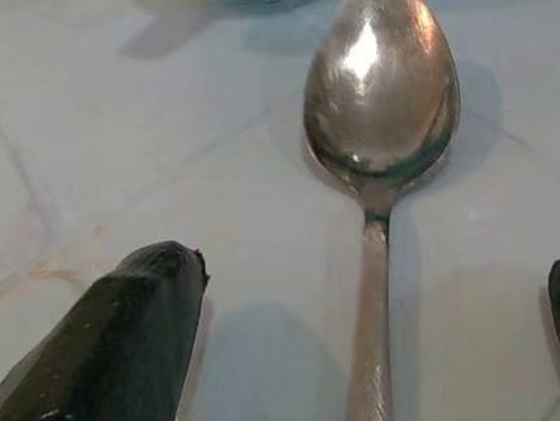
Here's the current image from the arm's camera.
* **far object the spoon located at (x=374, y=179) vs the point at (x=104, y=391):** The spoon located at (x=374, y=179).
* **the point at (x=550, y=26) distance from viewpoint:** 17 cm.
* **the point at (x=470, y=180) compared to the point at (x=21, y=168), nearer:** The point at (x=470, y=180).
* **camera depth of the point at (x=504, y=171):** 12 cm.
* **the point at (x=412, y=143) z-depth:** 12 cm.
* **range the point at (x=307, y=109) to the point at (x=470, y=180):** 4 cm.
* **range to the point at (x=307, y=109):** 13 cm.
